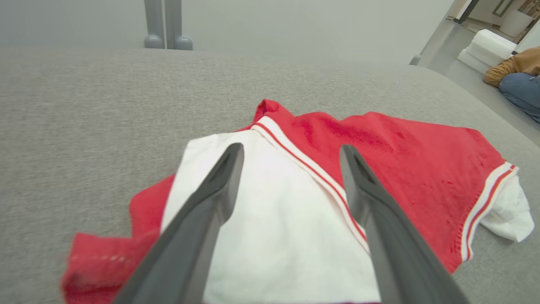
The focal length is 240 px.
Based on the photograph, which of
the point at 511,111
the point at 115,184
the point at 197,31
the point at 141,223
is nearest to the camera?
the point at 141,223

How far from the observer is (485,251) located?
19.6 centimetres

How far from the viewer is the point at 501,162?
0.758ft

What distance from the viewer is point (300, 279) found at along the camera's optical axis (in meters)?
0.118

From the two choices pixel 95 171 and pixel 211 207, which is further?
pixel 95 171

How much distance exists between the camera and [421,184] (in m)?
0.183

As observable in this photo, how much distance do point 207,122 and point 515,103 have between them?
2137 mm

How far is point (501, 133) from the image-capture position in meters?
0.365

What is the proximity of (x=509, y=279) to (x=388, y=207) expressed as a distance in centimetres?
22.3

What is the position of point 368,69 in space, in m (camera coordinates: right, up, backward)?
(0.176, 0.148, -0.408)

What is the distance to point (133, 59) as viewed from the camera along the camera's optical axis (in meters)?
0.269

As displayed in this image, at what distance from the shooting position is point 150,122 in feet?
0.675

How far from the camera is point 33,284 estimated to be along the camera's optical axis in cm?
12.2

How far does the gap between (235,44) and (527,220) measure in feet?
2.226

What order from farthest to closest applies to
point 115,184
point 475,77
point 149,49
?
point 475,77 → point 149,49 → point 115,184

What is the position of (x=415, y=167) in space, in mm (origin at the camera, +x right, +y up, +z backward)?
(121, -13, -192)

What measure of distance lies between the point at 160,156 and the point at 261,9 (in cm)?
57.2

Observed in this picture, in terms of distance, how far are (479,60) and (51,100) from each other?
8.079 ft

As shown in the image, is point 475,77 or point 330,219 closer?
point 330,219

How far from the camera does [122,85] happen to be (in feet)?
0.758

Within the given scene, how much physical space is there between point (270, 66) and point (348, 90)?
4.45 inches

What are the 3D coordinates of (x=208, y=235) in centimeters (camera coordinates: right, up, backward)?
(-1.8, -2.5, -7.4)

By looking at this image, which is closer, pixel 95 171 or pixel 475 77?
pixel 95 171
